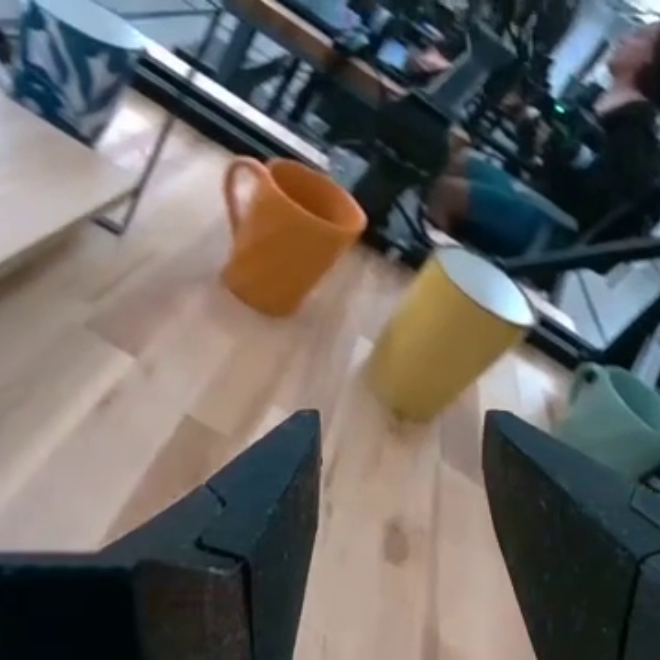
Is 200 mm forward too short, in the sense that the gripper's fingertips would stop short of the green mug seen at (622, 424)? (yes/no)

Yes

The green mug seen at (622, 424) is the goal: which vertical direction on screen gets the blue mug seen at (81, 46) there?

Down

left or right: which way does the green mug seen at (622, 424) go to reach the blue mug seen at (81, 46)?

Left

